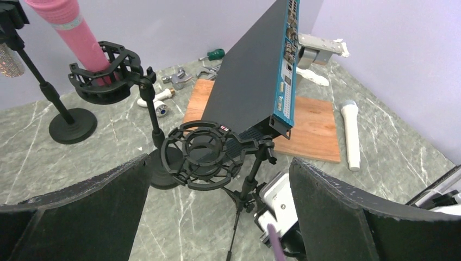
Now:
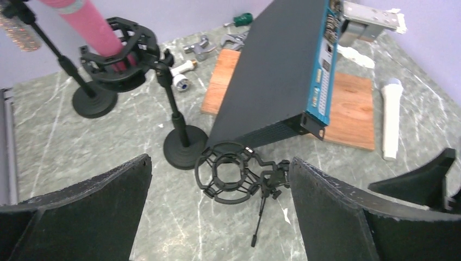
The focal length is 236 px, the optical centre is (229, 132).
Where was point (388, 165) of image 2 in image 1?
[354, 174]
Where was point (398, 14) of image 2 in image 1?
[342, 43]
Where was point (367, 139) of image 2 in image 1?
[333, 153]
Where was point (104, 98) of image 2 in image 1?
[83, 124]
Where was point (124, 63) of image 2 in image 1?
[110, 79]
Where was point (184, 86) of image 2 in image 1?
[162, 111]
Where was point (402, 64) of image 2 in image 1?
[356, 90]
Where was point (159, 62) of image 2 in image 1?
[143, 77]
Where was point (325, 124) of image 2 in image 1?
[291, 126]
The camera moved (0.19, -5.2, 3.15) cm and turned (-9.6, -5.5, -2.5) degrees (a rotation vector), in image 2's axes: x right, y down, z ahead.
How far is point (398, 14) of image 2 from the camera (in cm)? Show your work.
In image 1: (342, 43)
Lens distortion: small
With the camera's turn undone = (342, 43) rotated by (9.6, 5.5, 2.5) degrees = (388, -6)
Shift in y = -6 - 14 = -20 px
Pixels from centre = -6 - 132 = -138 px
Depth = (focal length * move down - pixels from centre * move ahead) / shift = (236 * (-5.2) - (-138) * 3.15) / (-20) = (-1227.2 - (-434.7)) / (-20) = -792.5 / (-20) = 39.6 cm
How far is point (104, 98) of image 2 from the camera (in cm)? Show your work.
In image 1: (83, 124)
Lens distortion: small
With the camera's turn undone = (83, 124) rotated by (9.6, 5.5, 2.5) degrees = (111, 80)
Shift in y = 80 - 98 = -18 px
Pixels from centre = 80 - 132 = -52 px
Depth = (focal length * move down - pixels from centre * move ahead) / shift = (236 * (-5.2) - (-52) * 3.15) / (-18) = (-1227.2 - (-163.8)) / (-18) = -1063.4 / (-18) = 59.1 cm
